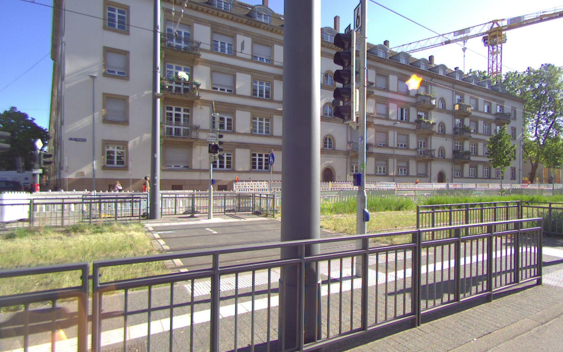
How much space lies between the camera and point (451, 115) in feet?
135

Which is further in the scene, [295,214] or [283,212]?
[283,212]

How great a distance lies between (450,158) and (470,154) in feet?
16.3

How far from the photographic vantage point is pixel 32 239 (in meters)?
7.36

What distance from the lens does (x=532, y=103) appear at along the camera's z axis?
50154 millimetres

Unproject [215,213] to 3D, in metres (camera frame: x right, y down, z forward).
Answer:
(-2.92, 1.59, 13.39)

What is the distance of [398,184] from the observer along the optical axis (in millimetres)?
22919

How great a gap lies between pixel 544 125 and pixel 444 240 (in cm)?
6108

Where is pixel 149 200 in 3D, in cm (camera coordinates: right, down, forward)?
(-523, 94, 1202)

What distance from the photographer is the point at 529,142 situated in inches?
2109

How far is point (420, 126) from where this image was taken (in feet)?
121

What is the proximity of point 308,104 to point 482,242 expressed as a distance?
6.77 metres

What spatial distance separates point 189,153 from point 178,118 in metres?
2.91

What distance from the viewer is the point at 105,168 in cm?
2139

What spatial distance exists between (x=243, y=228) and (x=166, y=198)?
484cm

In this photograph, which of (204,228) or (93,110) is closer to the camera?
(204,228)

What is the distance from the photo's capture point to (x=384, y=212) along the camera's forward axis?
1468 centimetres

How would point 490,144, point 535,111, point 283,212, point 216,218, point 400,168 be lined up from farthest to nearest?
1. point 535,111
2. point 400,168
3. point 490,144
4. point 283,212
5. point 216,218

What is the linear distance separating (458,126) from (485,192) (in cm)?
1863

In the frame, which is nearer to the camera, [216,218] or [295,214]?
[216,218]

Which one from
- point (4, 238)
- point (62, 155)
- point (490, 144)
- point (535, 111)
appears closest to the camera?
point (4, 238)

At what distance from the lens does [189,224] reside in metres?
10.0

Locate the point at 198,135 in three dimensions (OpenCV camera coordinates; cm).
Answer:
(-664, -307, 2411)
